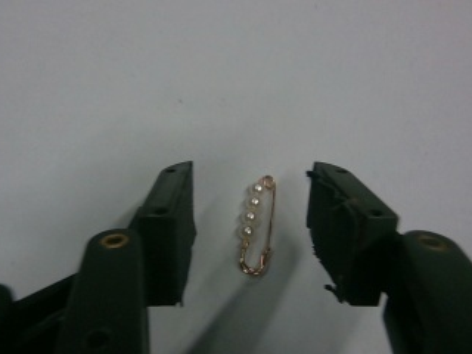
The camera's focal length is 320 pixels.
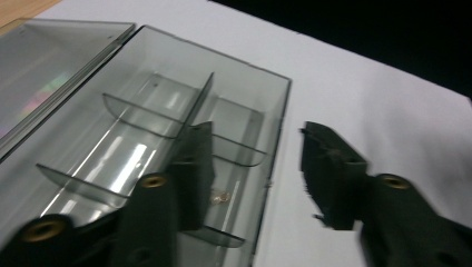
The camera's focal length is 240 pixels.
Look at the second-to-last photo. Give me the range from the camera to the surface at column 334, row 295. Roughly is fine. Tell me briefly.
The surface at column 334, row 295 sits about 11 cm away.
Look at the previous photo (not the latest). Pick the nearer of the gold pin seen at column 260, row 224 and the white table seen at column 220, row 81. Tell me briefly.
The nearer one is the gold pin.
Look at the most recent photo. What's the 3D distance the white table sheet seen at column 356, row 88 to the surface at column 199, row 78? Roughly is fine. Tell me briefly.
Approximately 19 cm.
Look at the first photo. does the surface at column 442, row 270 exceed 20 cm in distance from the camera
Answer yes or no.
no
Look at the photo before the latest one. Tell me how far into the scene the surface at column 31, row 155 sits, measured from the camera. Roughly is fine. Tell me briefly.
Estimated at 12 cm.
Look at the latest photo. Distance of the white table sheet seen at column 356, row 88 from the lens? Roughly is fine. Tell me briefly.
Estimated at 28 cm.
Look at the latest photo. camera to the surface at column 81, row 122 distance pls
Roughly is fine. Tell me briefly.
It's about 17 cm away.
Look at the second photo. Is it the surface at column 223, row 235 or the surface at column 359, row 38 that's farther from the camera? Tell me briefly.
It's the surface at column 359, row 38.
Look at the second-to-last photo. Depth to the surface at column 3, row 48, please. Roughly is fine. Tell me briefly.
It's roughly 14 cm from the lens.
